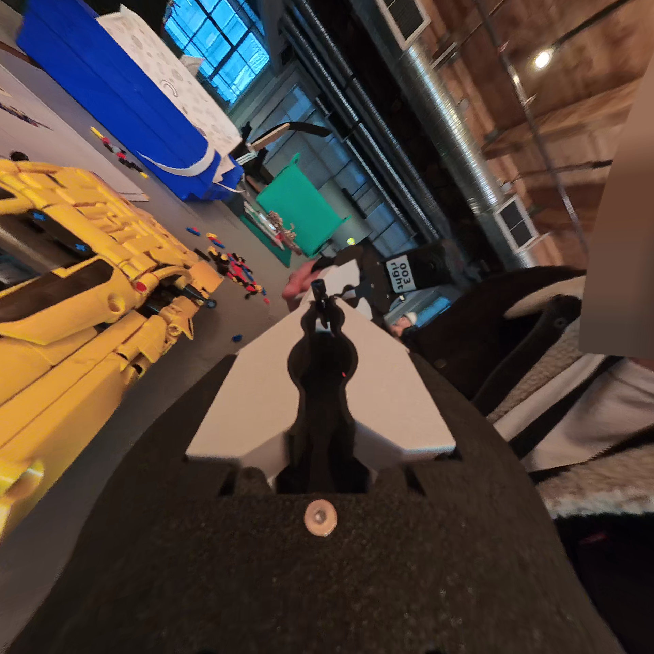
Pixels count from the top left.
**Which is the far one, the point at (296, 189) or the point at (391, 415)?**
point at (296, 189)

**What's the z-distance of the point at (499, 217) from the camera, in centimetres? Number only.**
346.2

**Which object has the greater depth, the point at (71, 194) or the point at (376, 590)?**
point at (71, 194)

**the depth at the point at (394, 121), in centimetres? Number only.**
482.4

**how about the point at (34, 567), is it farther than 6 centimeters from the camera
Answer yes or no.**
Yes.

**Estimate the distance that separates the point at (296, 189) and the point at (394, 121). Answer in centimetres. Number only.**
474.4

